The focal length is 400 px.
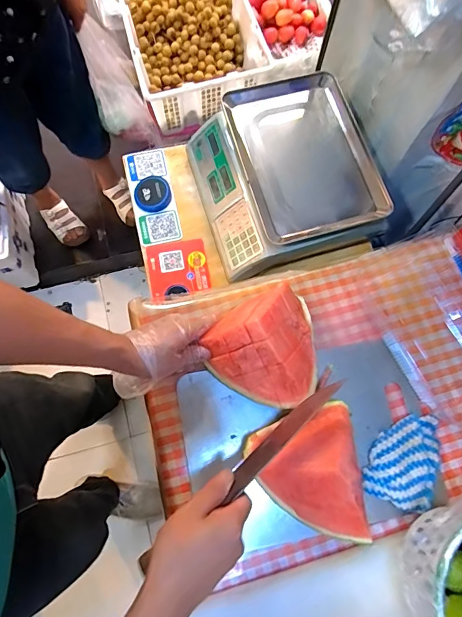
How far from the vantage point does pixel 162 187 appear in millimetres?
861

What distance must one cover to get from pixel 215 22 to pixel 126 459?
1.389 m

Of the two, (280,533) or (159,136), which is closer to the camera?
(280,533)

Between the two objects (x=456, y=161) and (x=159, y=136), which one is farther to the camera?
(x=159, y=136)

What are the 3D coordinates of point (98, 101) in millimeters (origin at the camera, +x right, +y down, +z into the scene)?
(-357, -556, 1072)

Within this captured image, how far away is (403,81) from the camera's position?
0.690 m

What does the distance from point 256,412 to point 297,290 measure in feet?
0.656

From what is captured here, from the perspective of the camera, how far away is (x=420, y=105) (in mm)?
668

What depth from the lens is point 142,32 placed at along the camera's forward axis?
117.5 cm

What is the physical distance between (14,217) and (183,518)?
1282 millimetres

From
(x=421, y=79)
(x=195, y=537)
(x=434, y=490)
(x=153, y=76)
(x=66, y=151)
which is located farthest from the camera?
(x=66, y=151)

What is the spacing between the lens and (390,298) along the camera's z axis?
63.7 cm

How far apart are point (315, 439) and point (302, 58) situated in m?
1.105

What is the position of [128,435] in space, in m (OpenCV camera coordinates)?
(-0.348, 0.433, 1.358)

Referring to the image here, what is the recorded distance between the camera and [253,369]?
0.528 metres

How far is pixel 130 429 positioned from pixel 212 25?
51.09 inches

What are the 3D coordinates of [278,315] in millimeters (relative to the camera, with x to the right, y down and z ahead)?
(63, 9, 526)

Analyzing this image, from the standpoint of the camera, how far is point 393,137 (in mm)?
759

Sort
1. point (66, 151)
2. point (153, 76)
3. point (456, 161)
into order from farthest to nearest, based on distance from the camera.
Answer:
1. point (66, 151)
2. point (153, 76)
3. point (456, 161)

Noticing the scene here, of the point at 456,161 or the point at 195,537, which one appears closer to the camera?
the point at 195,537

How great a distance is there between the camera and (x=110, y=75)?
3.703ft

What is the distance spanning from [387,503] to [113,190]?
1.327 m

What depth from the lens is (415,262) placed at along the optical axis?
25.77 inches
